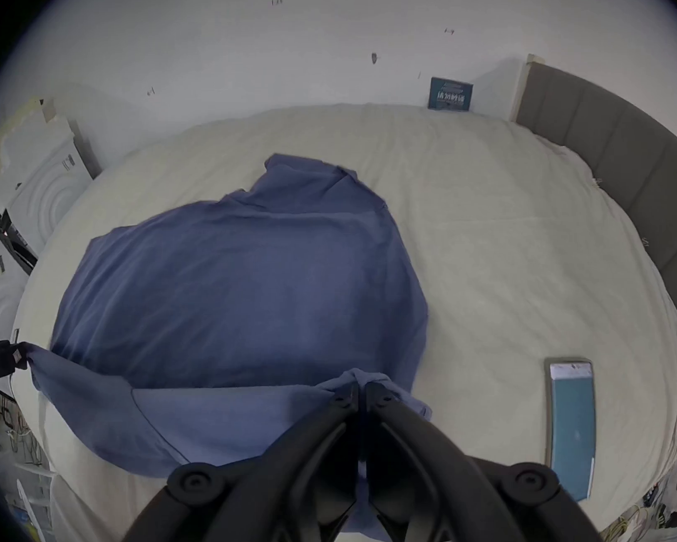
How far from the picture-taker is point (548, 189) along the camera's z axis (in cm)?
31.9

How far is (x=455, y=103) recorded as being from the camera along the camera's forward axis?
28.78 inches

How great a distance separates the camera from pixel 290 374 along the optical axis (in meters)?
0.186

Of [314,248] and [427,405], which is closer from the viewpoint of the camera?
[427,405]

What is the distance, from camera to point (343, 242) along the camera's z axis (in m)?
0.266

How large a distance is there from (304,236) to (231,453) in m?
0.238

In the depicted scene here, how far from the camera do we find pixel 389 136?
45.7 centimetres

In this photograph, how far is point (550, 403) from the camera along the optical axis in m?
0.140

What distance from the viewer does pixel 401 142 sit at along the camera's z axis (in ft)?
1.416

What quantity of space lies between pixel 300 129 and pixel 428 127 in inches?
12.70

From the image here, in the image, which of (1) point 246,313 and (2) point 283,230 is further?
(2) point 283,230

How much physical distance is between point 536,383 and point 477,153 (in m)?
0.444

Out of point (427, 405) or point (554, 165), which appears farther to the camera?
point (554, 165)

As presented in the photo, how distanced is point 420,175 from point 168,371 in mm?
425

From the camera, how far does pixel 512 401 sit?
5.94 inches

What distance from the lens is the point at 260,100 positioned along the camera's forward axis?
77.1cm

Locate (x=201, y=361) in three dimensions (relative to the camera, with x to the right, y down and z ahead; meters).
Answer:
(-0.136, 0.085, 0.196)

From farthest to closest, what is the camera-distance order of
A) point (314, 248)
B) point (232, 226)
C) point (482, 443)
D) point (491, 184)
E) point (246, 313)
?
1. point (491, 184)
2. point (232, 226)
3. point (314, 248)
4. point (246, 313)
5. point (482, 443)

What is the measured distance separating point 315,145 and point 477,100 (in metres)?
0.793

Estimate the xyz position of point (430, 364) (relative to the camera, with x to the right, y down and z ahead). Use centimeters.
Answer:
(7.9, 8.0, 18.1)

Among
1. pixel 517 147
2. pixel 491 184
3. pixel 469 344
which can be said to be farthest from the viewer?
pixel 517 147

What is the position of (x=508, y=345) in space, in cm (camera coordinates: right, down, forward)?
(16.5, 7.0, 18.2)

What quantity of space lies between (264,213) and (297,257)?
82 millimetres
